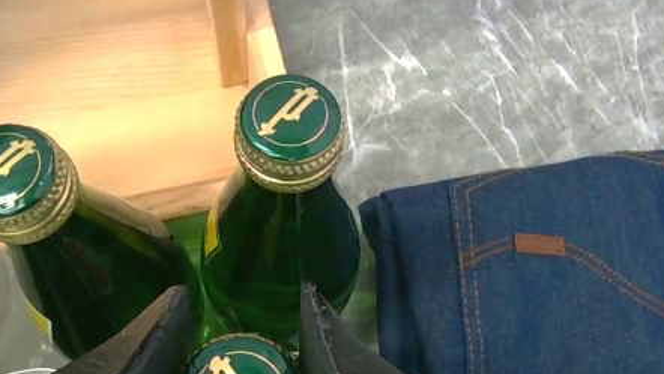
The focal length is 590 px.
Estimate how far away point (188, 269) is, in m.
0.241
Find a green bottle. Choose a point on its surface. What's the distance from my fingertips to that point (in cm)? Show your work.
Where the fingertips would meet: at (242, 303), depth ~ 14.9 cm
Green bottle: at (93, 257), depth ~ 17.9 cm
Forward = object depth - fingertip depth = 17.9 - 14.9 = 3.0 cm
Right of the fingertips ~ -4.6 cm
Down from the fingertips ~ -1.0 cm
Straight-line distance = sqrt(forward**2 + right**2 + down**2) = sqrt(3.0**2 + (-4.6)**2 + (-1.0)**2) = 5.6 cm
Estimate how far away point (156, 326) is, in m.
0.116
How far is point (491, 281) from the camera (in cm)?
28.7
